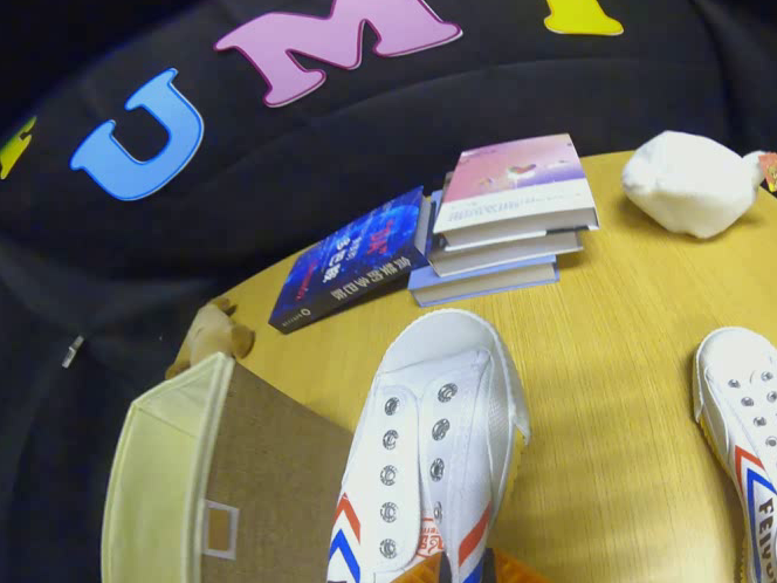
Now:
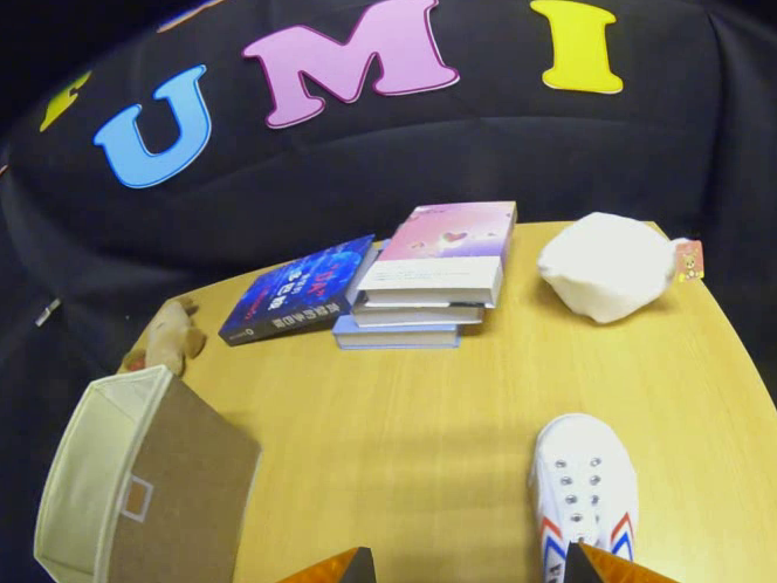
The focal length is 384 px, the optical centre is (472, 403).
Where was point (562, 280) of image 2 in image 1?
[657, 196]
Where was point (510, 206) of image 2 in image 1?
[566, 138]
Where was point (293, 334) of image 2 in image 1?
[357, 304]
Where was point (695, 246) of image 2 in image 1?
[773, 157]
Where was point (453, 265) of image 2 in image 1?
[537, 192]
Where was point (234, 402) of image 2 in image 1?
[305, 393]
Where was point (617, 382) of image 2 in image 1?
[741, 296]
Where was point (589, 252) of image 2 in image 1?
[680, 163]
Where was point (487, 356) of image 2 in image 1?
[595, 285]
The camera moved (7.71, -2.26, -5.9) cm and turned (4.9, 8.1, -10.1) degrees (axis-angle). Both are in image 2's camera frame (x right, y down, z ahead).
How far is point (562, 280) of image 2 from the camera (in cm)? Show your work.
Same point in image 1: (657, 196)
Lens distortion: too large to triangulate
Estimated depth ≈ 41.5 cm
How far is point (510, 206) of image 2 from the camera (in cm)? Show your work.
Same point in image 1: (566, 138)
Lens distortion: too large to triangulate
Estimated depth ≈ 50.7 cm
